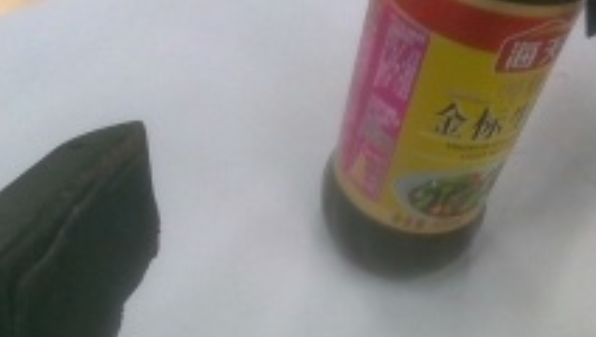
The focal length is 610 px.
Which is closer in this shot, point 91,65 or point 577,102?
point 91,65

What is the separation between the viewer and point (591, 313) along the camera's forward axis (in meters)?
0.242

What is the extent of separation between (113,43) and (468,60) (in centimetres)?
21.7

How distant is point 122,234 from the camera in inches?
3.31

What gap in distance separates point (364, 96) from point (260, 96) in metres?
0.124

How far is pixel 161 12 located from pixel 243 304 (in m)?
0.187

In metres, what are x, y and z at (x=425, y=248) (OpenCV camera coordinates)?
(0.047, 0.029, 0.222)

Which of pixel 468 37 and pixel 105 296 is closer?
pixel 105 296

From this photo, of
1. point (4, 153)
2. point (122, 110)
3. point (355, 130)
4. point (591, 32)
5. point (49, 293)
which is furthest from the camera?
point (122, 110)

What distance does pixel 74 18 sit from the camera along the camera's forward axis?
1.084 ft

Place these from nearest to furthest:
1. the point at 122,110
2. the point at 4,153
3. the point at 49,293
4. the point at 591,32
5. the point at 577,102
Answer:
the point at 49,293, the point at 591,32, the point at 4,153, the point at 122,110, the point at 577,102

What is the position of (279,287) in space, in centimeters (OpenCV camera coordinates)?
(-0.6, 4.5, 23.7)

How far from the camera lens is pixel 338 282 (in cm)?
24.1

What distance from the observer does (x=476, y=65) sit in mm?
160

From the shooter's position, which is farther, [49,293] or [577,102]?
[577,102]

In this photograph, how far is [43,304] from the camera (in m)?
0.069

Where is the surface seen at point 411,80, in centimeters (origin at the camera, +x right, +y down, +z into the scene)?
(3.3, -2.5, 17.1)

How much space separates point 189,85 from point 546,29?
0.637ft

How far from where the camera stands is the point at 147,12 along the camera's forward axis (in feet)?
1.124

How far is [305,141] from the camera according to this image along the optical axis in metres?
0.290

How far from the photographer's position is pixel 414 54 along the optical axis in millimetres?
165

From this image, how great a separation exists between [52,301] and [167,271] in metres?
0.170

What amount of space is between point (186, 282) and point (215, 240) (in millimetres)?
21
